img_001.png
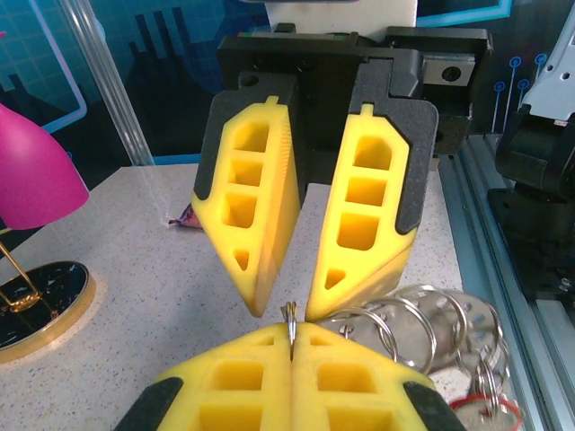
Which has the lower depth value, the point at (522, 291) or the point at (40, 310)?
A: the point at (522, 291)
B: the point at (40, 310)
A: the point at (522, 291)
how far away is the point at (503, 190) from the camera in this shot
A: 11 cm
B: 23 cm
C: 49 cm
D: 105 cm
C: 49 cm
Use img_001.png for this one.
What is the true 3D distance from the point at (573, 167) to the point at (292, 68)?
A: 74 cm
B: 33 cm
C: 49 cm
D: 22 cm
B: 33 cm
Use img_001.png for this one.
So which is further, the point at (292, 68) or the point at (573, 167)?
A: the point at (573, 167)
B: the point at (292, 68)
A: the point at (573, 167)
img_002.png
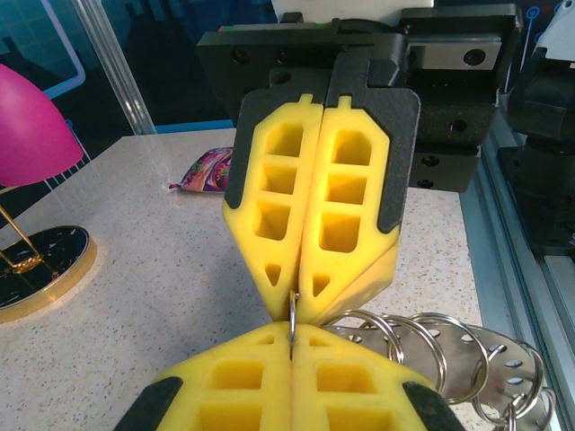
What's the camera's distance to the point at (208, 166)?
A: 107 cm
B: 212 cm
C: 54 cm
C: 54 cm
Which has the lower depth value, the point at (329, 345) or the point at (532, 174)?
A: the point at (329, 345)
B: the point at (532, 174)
A: the point at (329, 345)
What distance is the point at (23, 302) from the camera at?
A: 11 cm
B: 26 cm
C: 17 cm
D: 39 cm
D: 39 cm
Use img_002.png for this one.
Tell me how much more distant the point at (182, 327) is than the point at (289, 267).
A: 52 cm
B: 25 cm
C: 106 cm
B: 25 cm
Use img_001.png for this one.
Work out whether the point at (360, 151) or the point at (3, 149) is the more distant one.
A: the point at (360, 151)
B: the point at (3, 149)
B: the point at (3, 149)
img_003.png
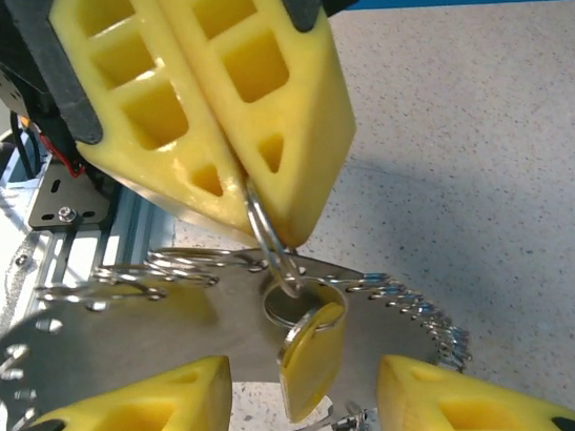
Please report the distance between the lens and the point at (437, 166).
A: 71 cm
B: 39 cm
B: 39 cm
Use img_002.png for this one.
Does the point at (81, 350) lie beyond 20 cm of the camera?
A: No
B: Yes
B: Yes
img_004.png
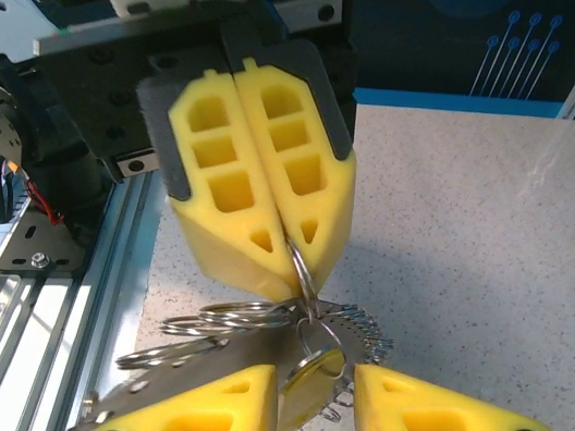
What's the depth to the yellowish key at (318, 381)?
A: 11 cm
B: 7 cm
A: 11 cm
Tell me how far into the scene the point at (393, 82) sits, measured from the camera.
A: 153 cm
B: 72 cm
B: 72 cm
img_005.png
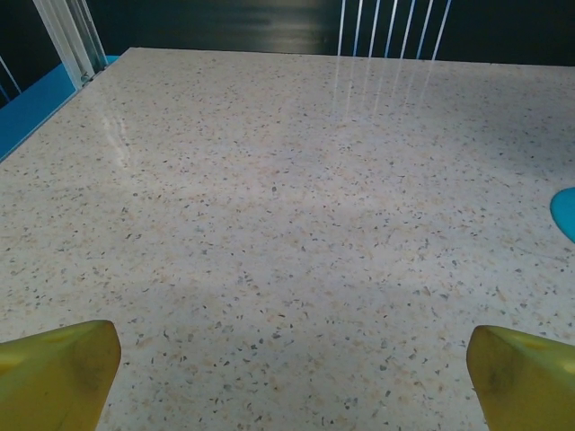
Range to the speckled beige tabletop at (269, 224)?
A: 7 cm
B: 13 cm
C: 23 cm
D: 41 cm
C: 23 cm
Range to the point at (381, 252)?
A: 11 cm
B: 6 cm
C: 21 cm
C: 21 cm
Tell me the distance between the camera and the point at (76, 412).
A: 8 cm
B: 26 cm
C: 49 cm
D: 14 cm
A: 8 cm
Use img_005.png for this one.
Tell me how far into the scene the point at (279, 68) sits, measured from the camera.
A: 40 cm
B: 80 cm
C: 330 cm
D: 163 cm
A: 40 cm
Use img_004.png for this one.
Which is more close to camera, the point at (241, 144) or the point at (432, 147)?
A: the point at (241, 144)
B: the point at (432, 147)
A: the point at (241, 144)
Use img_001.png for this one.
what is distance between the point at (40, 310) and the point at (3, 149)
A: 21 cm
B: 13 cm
A: 21 cm
